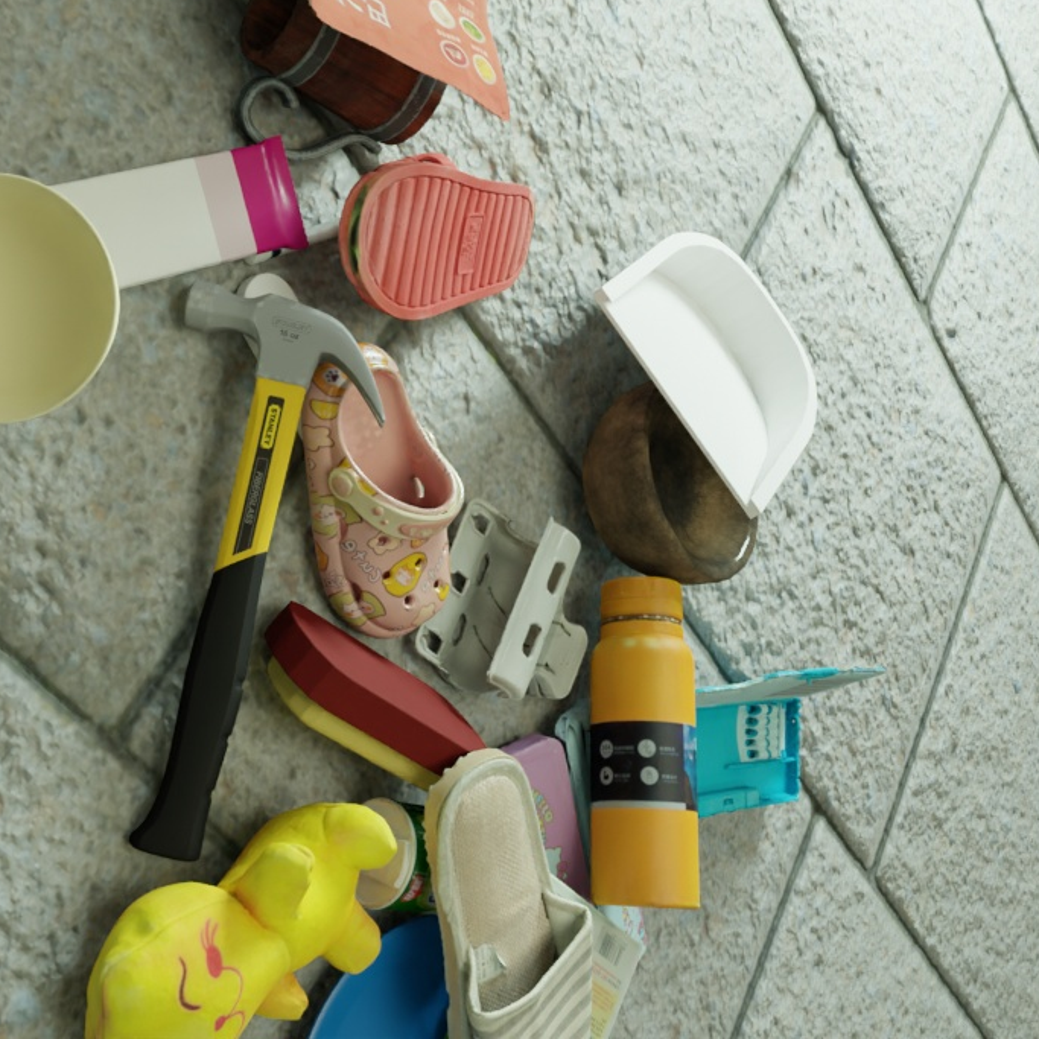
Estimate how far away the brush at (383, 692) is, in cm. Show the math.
Edges: (274, 617), (482, 749)
Physical span across the view ~ 15.2 cm
Apparent span = sqrt((482 - 274)**2 + (749 - 617)**2) = 246 px
Focal length ~ 1400 px
Depth = focal length * physical span / apparent span = 1400 * 15.2 / 246 = 86.5 cm
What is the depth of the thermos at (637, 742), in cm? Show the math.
Edges: (639, 576), (645, 907)
Physical span across the view ~ 24.1 cm
Apparent span = sqrt((645 - 639)**2 + (907 - 576)**2) = 331 px
Depth = focal length * physical span / apparent span = 1400 * 24.1 / 331 = 101.9 cm
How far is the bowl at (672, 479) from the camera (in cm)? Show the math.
Edges: (604, 412), (729, 578)
Physical span across the view ~ 16.0 cm
Apparent span = sqrt((729 - 604)**2 + (578 - 412)**2) = 208 px
Depth = focal length * physical span / apparent span = 1400 * 16.0 / 208 = 107.7 cm
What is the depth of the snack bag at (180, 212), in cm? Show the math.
Edges: (53, 191), (280, 139)
Physical span across the view ~ 13.3 cm
Apparent span = sqrt((280 - 53)**2 + (191 - 139)**2) = 233 px
Depth = focal length * physical span / apparent span = 1400 * 13.3 / 233 = 79.9 cm
